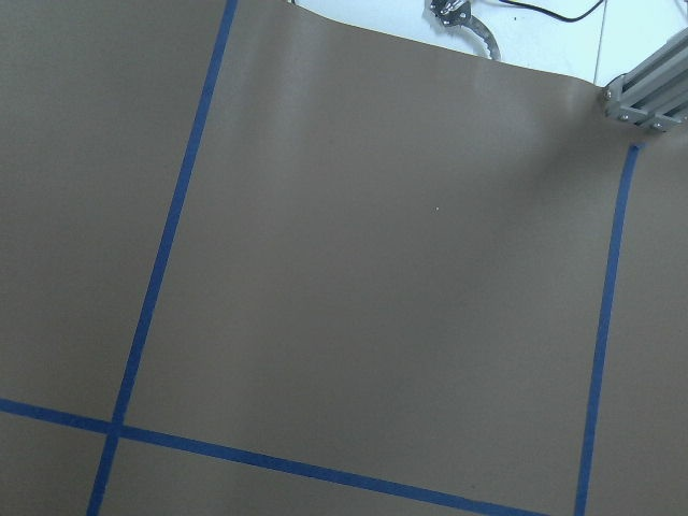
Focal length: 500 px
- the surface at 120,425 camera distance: 41.1 centimeters.
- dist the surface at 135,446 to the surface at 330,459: 16.1 centimeters.
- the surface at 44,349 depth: 41.4 centimeters.
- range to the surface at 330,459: 42.0 centimeters.
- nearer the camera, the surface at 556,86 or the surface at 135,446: The surface at 135,446.
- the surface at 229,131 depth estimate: 44.8 centimeters.
